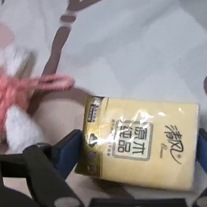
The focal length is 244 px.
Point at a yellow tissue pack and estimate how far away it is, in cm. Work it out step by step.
Location: (141, 141)
Opposite edges: (134, 186), (143, 100)
Apparent size = sqrt((143 - 134)^2 + (186 - 100)^2) = 86 px
Real size ≈ 4.9 cm
Depth = focal length * real size / apparent size = 244 * 4.9 / 86 = 13.9 cm
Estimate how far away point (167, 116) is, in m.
0.132
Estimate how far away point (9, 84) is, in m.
0.157
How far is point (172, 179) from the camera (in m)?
0.120
